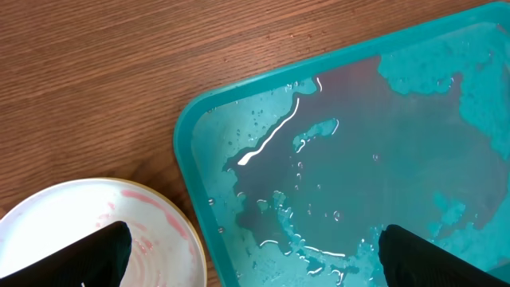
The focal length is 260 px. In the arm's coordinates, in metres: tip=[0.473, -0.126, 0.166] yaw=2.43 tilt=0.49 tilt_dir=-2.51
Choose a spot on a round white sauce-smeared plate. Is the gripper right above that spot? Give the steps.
Round white sauce-smeared plate: at (82, 204)
Where the gripper would land: (235, 180)
Offset right in the picture ≈ -0.138 m
Offset up in the picture ≈ -0.020 m
Picture right, in the arm's axes = (cos(yaw), sin(yaw)) = (cos(2.43), sin(2.43)) = (-0.757, 0.653)
Picture up, in the arm's axes = (-sin(yaw), cos(yaw)) = (-0.653, -0.757)
Move = offset right × picture right + offset up × picture up = -0.138 × (-0.757, 0.653) + (-0.020) × (-0.653, -0.757) = (0.118, -0.075) m
Goal = tip + move = (0.473, -0.126) + (0.118, -0.075) = (0.591, -0.201) m
Distance to move = √(0.118² + (-0.075)²) = 0.140 m
Lined up (within 0.02 m)? 0.140 ≥ 0.02, so no
